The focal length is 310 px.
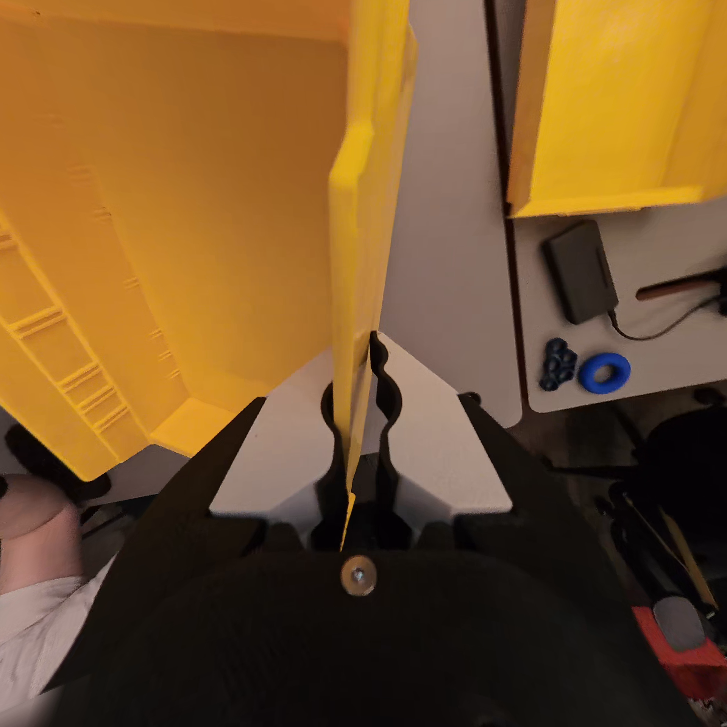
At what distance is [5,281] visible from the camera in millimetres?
159

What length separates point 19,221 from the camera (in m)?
0.157

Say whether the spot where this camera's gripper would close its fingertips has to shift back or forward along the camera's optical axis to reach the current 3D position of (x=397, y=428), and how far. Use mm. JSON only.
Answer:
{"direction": "back", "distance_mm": 70}

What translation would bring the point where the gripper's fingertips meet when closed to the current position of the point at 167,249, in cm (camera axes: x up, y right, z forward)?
(6.0, -12.4, 4.3)

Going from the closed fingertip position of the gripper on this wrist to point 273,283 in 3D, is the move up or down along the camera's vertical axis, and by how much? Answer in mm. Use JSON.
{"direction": "up", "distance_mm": 35}

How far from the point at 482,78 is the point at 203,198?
338 mm

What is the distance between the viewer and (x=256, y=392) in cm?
25.2

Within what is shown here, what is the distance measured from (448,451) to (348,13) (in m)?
0.147

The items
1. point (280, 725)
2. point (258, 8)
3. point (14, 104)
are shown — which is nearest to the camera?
point (280, 725)

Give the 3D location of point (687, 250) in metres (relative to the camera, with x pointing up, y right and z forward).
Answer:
(0.149, 0.427, 0.402)

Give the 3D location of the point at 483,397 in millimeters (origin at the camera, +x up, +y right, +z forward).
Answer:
(-53, 186, 472)

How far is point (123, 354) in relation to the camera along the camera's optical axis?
229mm

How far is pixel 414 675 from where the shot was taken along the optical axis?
4.0 centimetres

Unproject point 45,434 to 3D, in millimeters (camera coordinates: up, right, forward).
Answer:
(-46, -207, 198)

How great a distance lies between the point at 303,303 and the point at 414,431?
12.8 centimetres

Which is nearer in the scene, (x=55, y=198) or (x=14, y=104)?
(x=14, y=104)

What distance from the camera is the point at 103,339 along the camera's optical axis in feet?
0.704

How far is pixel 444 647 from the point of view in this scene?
0.043 m

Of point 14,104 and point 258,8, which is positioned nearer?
point 258,8

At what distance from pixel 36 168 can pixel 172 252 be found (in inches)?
2.62

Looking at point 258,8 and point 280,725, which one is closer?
point 280,725

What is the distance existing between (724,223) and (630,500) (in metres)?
0.844

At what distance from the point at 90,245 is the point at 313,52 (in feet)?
0.565

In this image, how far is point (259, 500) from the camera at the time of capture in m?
0.066

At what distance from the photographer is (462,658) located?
0.042m

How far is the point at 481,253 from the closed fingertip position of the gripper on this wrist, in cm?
31.0

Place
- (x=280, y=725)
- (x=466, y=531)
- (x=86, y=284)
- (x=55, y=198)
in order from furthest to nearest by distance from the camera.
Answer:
(x=86, y=284) > (x=55, y=198) > (x=466, y=531) > (x=280, y=725)
